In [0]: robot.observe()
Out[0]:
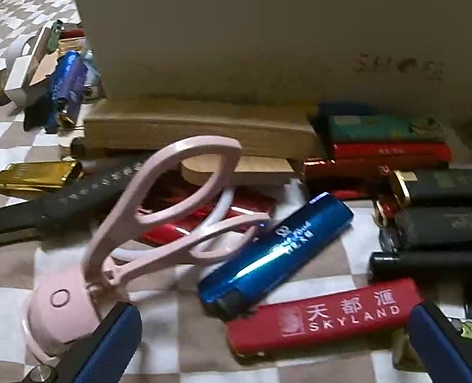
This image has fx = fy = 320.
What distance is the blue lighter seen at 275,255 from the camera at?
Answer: 0.134 meters
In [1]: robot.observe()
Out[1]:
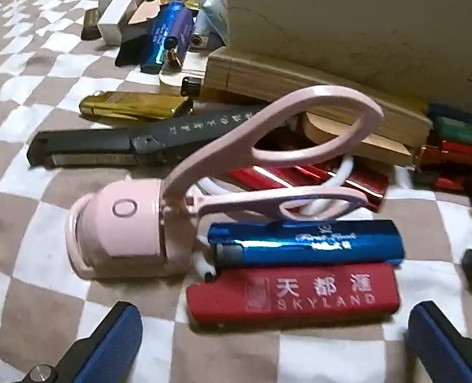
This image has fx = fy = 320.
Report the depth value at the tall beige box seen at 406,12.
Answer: 0.132 meters
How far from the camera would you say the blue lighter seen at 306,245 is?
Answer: 0.120 meters
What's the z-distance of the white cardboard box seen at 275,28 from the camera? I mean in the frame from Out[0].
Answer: 0.149 meters
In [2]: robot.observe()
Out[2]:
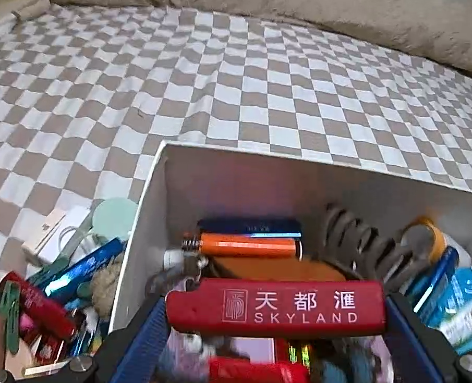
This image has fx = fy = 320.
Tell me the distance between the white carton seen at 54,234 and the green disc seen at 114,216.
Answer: 0.061 meters
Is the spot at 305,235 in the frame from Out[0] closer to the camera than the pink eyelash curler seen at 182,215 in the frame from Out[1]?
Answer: No
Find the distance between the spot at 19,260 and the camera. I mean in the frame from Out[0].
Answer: 0.141 meters
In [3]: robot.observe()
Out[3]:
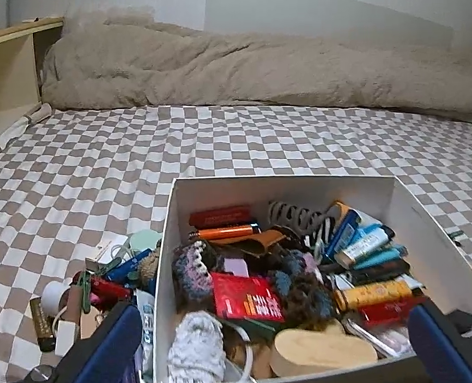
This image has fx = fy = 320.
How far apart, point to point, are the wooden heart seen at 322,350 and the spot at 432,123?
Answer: 1.045 meters
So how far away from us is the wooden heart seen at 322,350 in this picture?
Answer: 0.231 meters
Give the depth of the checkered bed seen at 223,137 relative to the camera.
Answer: 0.765 meters
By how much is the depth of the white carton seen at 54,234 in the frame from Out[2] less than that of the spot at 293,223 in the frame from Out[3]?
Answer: 0.121 meters
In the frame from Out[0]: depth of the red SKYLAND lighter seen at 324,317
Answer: 0.113 meters
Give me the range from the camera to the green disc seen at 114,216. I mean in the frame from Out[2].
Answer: 0.287 meters
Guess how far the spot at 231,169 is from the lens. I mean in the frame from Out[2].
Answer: 0.216 meters
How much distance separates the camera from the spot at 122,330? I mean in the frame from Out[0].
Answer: 0.094 meters
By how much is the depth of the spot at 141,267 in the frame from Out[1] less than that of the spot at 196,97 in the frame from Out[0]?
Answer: 0.067 meters
